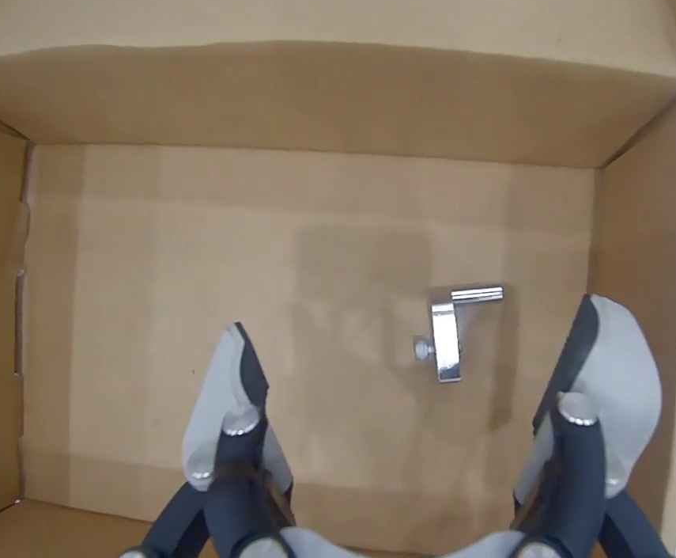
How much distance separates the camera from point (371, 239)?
0.192m

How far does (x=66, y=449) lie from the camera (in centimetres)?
21.3

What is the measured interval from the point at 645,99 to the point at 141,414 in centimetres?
26.8

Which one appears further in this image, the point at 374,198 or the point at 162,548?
the point at 374,198

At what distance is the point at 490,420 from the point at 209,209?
0.588 ft

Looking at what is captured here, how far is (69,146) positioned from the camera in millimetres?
225

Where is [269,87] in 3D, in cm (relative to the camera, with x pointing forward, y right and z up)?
(15.9, -2.6, 7.5)

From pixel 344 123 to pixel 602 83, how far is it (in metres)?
0.101

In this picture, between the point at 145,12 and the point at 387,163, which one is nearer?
the point at 145,12

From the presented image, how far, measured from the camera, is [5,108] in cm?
19.6

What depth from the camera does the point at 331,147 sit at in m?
0.193

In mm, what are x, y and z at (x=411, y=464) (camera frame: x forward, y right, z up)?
(180, 38, -93)

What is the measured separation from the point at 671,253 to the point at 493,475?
0.416ft

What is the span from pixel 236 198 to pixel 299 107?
0.060 m

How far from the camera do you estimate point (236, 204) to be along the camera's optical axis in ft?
0.675

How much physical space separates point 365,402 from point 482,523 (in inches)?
3.36

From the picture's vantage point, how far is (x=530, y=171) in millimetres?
179

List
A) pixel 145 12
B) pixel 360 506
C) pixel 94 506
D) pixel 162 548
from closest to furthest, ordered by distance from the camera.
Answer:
1. pixel 162 548
2. pixel 145 12
3. pixel 360 506
4. pixel 94 506

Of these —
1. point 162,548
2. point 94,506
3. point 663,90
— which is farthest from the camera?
point 94,506

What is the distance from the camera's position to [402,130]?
17.1cm

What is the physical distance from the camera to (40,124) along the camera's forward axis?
0.682 feet

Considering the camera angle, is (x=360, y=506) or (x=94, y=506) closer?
(x=360, y=506)

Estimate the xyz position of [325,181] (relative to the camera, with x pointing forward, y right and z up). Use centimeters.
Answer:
(19.8, -0.4, 4.9)
